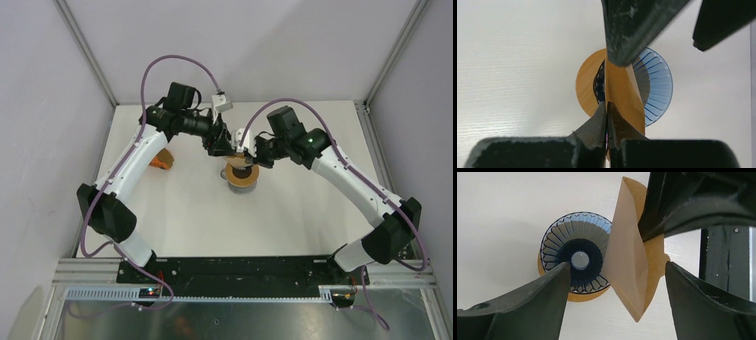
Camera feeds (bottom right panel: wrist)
Are my fingertips within 30 cm of the dripper @ (562, 240)?
Options: Yes | No
Yes
